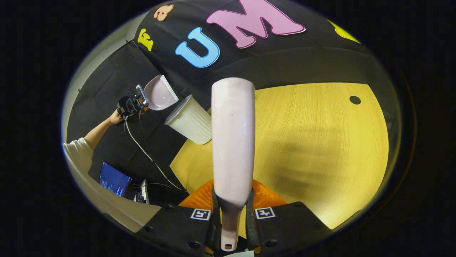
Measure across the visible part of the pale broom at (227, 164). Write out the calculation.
True span ≈ 3.6 cm
Edge pixels: (212, 165), (253, 164)
Span in the image = √((253 − 212)² + (165 − 164)²) = 41 px
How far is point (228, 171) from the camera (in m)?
0.09
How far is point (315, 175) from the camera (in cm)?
20.3
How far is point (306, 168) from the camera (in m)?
0.23
